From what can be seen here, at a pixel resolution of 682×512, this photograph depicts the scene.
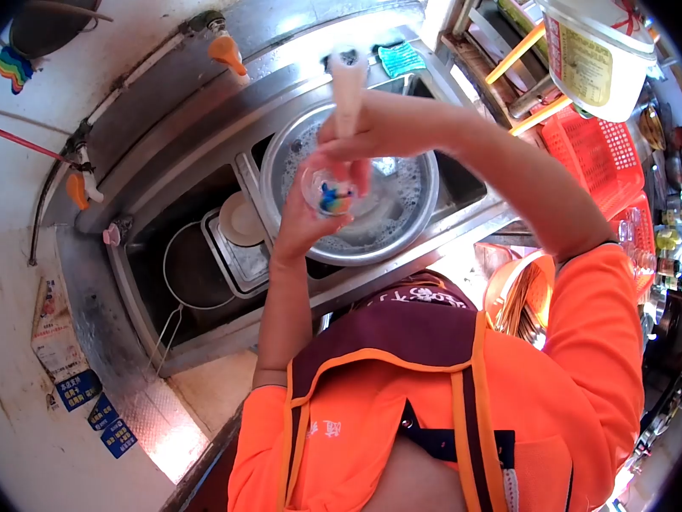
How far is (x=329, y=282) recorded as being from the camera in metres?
0.502

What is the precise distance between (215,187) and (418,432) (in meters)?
0.706

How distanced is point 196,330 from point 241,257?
33.7 cm

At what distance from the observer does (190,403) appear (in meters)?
0.597

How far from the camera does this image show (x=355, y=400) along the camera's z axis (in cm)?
21.3

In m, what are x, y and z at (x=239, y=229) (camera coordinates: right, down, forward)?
(-0.263, -0.069, 0.646)

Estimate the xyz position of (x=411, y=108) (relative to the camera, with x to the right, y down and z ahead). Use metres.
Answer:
(0.052, -0.106, 0.163)

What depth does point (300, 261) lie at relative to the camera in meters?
0.355

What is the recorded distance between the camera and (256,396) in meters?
0.285

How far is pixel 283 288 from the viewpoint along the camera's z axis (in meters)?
0.349

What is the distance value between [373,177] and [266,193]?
223 mm

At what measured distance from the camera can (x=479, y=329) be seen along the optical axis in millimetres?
218

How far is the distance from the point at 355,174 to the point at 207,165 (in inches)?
16.57

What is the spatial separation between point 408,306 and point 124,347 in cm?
70.4

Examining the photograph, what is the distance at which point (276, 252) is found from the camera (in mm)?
344

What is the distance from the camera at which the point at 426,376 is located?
20.1cm

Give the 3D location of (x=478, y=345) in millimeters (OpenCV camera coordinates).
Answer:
(119, 76, 193)
